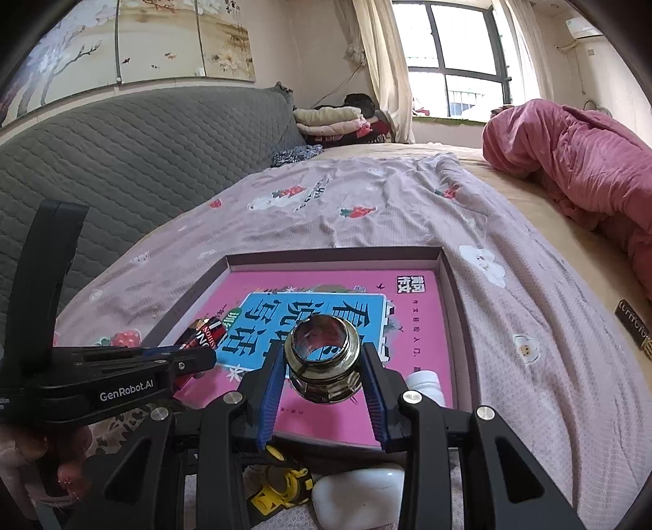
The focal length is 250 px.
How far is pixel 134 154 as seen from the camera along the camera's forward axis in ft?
1.870

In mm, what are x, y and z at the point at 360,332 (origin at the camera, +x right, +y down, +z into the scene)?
(33, 44, 227)

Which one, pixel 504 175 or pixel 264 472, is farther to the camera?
pixel 504 175

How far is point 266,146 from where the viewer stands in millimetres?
1274

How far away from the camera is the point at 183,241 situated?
521mm

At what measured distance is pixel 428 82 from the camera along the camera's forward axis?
2.289m

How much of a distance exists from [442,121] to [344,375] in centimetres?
304.6

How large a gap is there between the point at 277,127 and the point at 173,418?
170.9 centimetres

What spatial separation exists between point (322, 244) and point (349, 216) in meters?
0.111

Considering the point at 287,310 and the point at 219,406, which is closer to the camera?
the point at 219,406

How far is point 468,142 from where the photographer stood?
83.80 inches

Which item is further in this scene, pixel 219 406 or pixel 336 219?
pixel 336 219

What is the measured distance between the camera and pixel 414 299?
24.9cm

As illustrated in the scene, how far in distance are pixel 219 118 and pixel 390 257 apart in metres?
1.150

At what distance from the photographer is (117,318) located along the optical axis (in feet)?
1.019

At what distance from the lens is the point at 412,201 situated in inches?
19.79

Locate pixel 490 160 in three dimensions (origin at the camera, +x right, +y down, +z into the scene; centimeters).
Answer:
(67.3, -50.7, 75.4)
